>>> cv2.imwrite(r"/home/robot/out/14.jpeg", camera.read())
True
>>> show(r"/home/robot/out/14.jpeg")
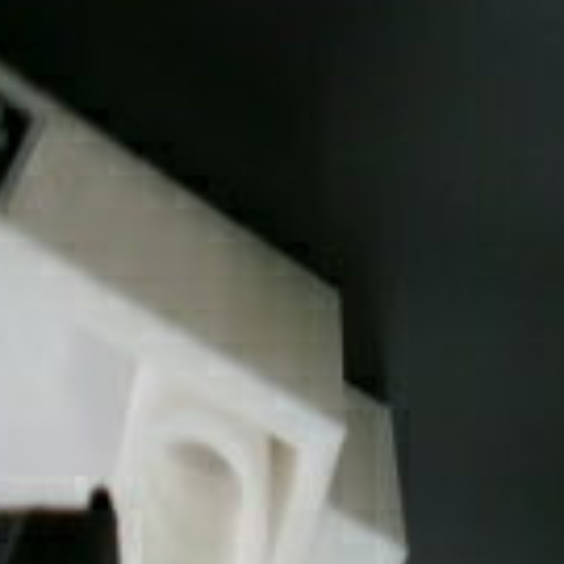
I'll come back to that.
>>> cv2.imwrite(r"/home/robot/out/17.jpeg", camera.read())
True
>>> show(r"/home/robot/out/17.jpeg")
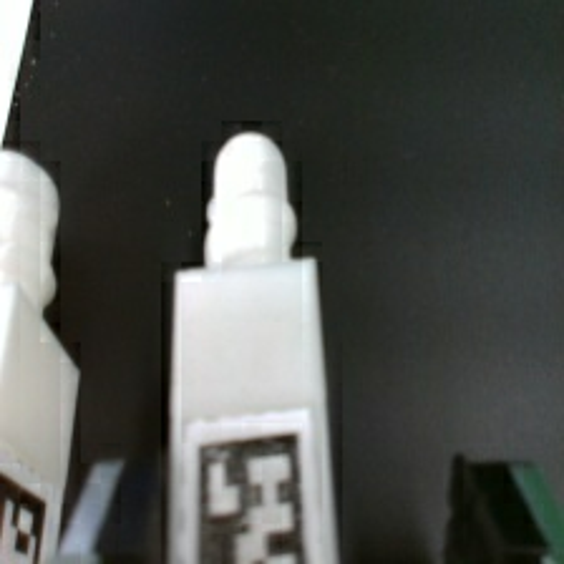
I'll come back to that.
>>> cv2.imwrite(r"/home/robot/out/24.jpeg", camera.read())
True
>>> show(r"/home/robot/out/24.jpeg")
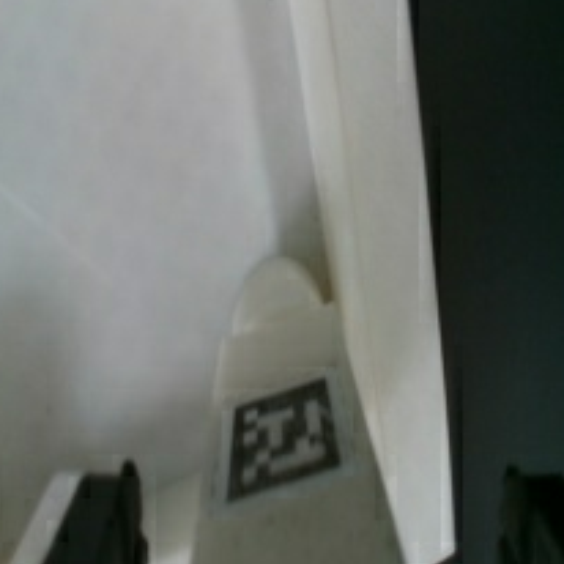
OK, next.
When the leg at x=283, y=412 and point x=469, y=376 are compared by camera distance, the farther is point x=469, y=376.
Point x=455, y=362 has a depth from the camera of one hundred fifty-eight millimetres.
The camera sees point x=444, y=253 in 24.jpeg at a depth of one hundred fifty-one millimetres.
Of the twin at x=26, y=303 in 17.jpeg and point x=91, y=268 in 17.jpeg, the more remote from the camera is point x=91, y=268 in 17.jpeg.
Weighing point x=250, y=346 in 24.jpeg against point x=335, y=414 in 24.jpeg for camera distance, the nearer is point x=335, y=414 in 24.jpeg.
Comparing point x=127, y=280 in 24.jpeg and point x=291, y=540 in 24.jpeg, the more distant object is point x=127, y=280 in 24.jpeg.
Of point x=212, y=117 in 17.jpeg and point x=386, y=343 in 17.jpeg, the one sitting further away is point x=212, y=117 in 17.jpeg.
